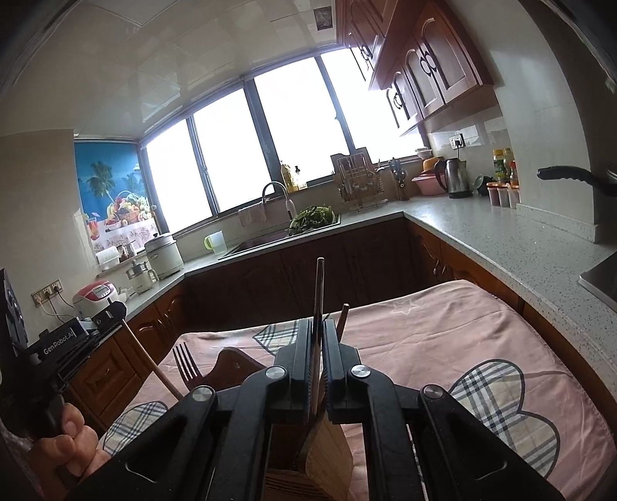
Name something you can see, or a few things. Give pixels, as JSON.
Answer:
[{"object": "thin utensil", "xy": [319, 285]}]

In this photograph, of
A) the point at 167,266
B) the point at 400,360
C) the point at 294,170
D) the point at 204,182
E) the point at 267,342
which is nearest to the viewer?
the point at 400,360

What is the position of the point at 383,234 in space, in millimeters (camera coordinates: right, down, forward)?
(370, -156, 1212)

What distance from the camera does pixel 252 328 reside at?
0.577m

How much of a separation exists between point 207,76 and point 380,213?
1816 mm

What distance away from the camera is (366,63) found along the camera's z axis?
1113 mm

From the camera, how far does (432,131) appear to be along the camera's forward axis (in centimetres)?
147.6

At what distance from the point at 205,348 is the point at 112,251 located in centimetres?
154.0

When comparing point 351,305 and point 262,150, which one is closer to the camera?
point 351,305

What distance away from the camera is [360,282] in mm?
1322

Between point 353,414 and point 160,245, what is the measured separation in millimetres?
1819

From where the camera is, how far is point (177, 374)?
446mm

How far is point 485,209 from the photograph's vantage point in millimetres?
760

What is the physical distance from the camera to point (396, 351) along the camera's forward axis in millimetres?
357

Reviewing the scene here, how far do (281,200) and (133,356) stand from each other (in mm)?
1450

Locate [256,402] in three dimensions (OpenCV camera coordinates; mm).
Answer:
(-17, 42, 62)

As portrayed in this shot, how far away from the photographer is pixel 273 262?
133.8 cm

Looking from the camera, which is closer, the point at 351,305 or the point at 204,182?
the point at 351,305
